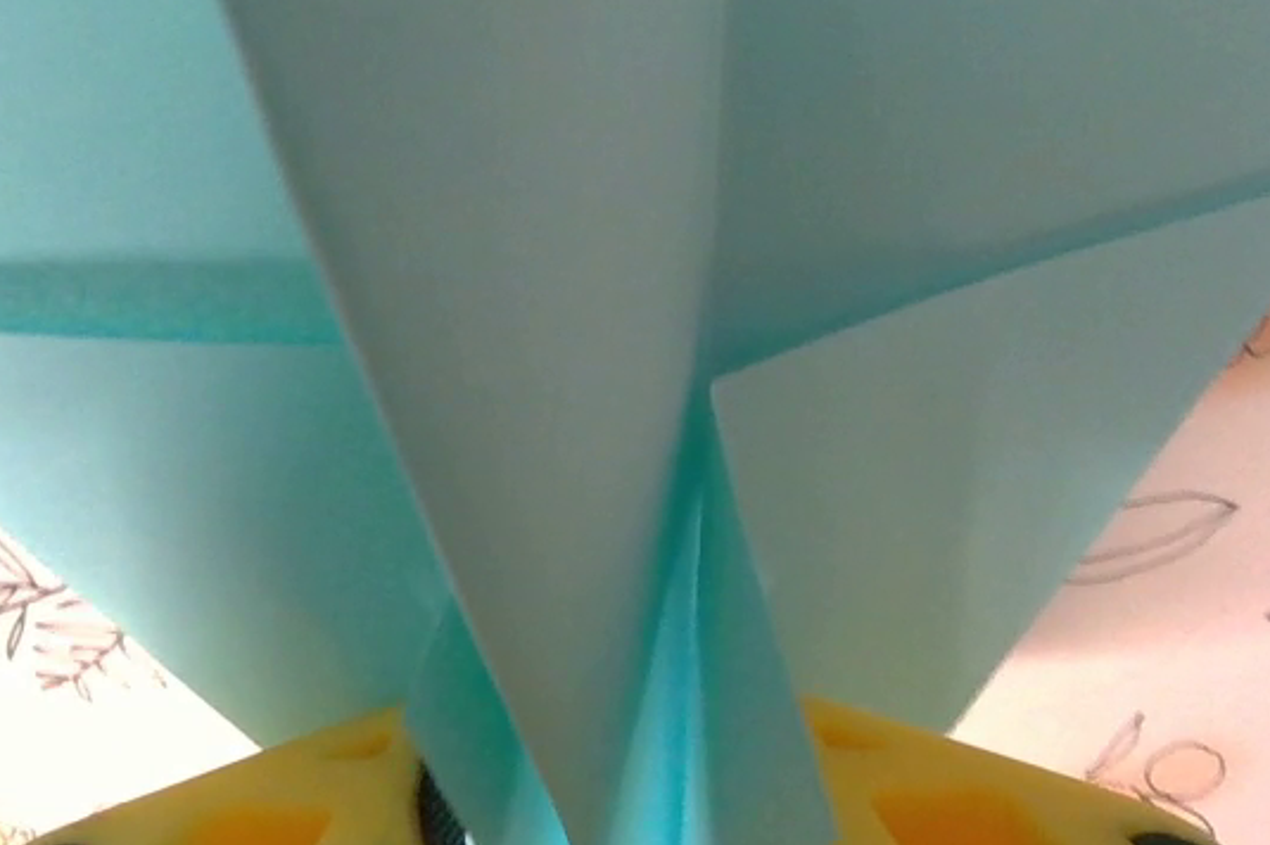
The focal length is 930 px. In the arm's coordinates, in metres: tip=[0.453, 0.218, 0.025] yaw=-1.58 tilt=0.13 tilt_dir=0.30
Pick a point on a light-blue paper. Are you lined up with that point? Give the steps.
Light-blue paper: pixel (789, 200)
Going straight down, the gripper lands at: (605, 737)
Gap right in the image ≈ 0.017 m
Gap up in the image ≈ 0.052 m
Image right, in the arm's axes = (cos(yaw), sin(yaw)) = (cos(-1.58), sin(-1.58)) = (-0.009, -1.000)
Image up, in the arm's axes = (-sin(yaw), cos(yaw)) = (1.000, -0.009)
Move = gap right · image right + gap up · image up = 0.017 · (-0.009, -1.000) + 0.052 · (1.000, -0.009) = (0.052, -0.017) m
Target = tip + move = (0.453, 0.218) + (0.052, -0.017) = (0.505, 0.201) m
Distance to move = √(0.052² + (-0.017)²) = 0.055 m
Lined up (within 0.02 m)? 0.055 ≥ 0.02, so no
